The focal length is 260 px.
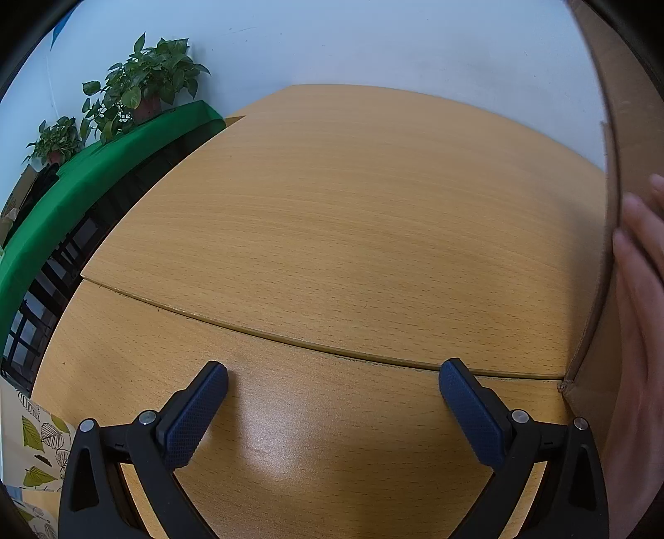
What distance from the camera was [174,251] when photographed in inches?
6.55

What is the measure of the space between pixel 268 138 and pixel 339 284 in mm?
258

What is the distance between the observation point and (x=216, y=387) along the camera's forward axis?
97 mm

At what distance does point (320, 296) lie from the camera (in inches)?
5.55

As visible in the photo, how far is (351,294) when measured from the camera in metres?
0.142

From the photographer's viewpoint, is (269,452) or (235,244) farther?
(235,244)

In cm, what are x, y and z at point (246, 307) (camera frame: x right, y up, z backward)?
(-4.8, -1.1, -13.7)

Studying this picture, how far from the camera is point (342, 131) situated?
0.293 m

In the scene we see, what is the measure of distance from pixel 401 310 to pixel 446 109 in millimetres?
571

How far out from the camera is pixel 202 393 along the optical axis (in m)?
0.083

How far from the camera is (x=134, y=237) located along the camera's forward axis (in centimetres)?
18.2

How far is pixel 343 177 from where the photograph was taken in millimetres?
216

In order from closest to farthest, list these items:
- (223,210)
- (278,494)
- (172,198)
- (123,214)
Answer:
1. (278,494)
2. (223,210)
3. (172,198)
4. (123,214)

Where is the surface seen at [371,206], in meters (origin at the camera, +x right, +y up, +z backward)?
(0.030, 0.063, -0.190)

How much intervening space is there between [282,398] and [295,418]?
0.011m

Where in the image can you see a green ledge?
[83,186]

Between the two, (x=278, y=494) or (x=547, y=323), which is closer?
(x=278, y=494)

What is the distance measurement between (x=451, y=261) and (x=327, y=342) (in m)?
0.098
